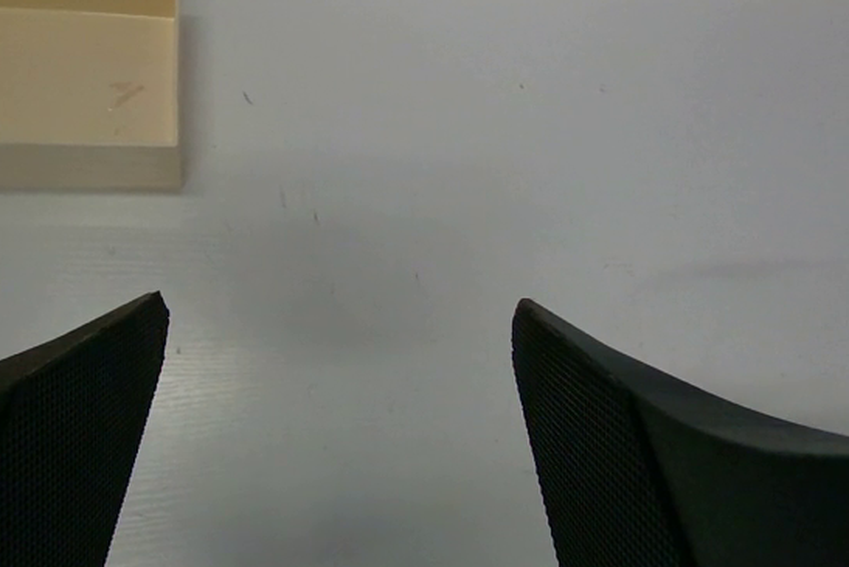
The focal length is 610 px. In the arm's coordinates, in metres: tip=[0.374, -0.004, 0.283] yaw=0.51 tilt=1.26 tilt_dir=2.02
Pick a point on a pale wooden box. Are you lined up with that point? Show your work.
Pale wooden box: at (22, 61)
Where the gripper would land, going straight down: (263, 409)
Error right in the image ≈ -0.192 m
Error up in the image ≈ 0.234 m
Image right, in the arm's axes = (cos(yaw), sin(yaw)) = (cos(0.51), sin(0.51)) = (0.873, 0.488)
Image up, in the arm's axes = (-sin(yaw), cos(yaw)) = (-0.488, 0.873)
Move = error right × image right + error up × image up = -0.192 × (0.873, 0.488) + 0.234 × (-0.488, 0.873) = (-0.282, 0.111) m
New position = tip + move = (0.374, -0.004) + (-0.282, 0.111) = (0.092, 0.107) m
Length of the move = √((-0.282)² + 0.111²) = 0.303 m
Lined up (within 0.02 m)? 0.303 ≥ 0.02, so no
